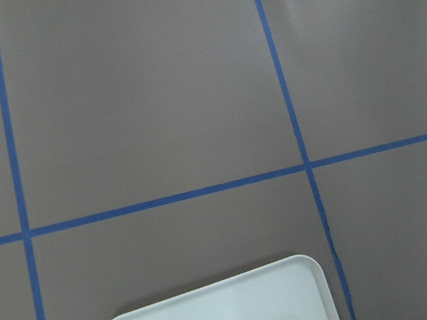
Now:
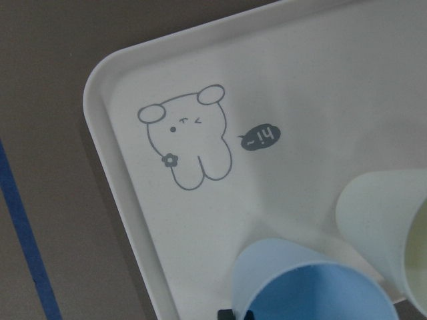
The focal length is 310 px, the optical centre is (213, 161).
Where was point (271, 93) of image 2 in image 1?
out of view
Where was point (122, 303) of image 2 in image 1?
out of view
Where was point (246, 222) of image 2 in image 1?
out of view
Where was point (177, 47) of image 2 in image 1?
[147, 308]
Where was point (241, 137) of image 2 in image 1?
out of view
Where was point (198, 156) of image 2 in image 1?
out of view
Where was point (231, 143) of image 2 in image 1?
out of view
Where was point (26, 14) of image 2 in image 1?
[72, 290]
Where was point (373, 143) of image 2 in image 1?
out of view
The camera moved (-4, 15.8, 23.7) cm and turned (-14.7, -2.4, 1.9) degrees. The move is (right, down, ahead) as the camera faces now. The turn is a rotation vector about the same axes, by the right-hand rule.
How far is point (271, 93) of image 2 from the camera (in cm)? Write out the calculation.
Same point in image 1: out of view, so can't triangulate
Depth ≈ 21.3 cm
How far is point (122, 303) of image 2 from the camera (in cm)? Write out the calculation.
Same point in image 1: out of view, so can't triangulate
Depth ≈ 21.5 cm
